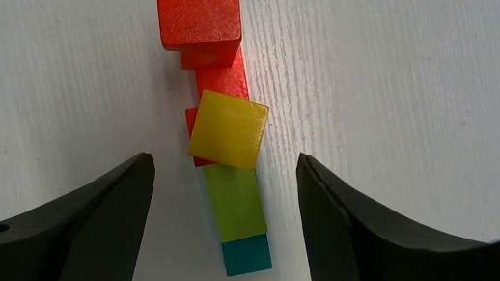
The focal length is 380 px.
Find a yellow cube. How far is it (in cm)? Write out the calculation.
Location: (228, 129)
Edges: (195, 121), (261, 139)
Span in pixels = sqrt((261 - 195)^2 + (139 - 121)^2) = 68 px
Physical span ≈ 2.5 cm
Distance = focal length * physical span / span in pixels = 380 * 2.5 / 68 = 14.0 cm
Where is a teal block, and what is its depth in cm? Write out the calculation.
Location: (247, 255)
Edges: (224, 259), (269, 250)
Span in pixels = sqrt((269 - 224)^2 + (259 - 250)^2) = 46 px
Physical span ≈ 2.4 cm
Distance = focal length * physical span / span in pixels = 380 * 2.4 / 46 = 19.8 cm
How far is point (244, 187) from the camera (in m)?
0.19
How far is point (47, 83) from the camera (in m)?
0.20
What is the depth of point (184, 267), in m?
0.21
